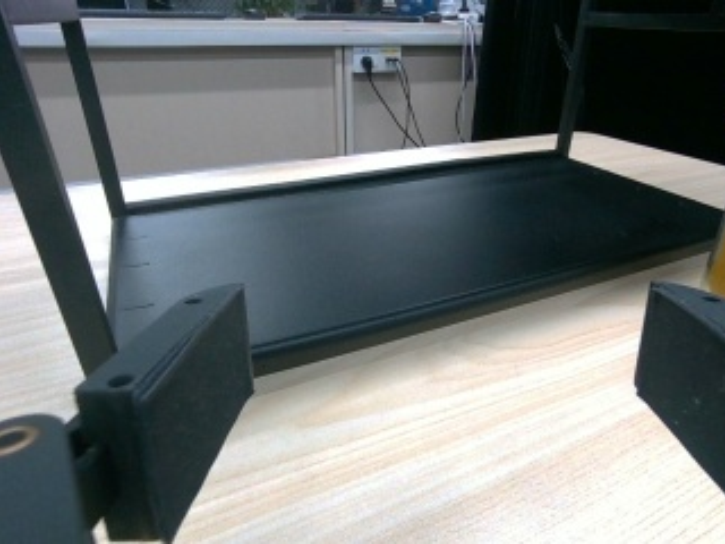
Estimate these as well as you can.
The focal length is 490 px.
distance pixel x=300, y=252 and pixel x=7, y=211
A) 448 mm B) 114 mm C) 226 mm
C)
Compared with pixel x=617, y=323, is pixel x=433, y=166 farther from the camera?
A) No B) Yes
B)
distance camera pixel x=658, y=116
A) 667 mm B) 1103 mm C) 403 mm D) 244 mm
B)
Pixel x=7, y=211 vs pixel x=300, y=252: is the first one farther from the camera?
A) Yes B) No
A)
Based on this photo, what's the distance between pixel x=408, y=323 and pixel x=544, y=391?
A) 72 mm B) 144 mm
A)
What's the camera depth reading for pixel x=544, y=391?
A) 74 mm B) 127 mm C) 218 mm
C)
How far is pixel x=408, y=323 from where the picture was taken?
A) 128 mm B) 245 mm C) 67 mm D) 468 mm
B)
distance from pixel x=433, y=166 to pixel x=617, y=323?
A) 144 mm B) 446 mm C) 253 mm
C)
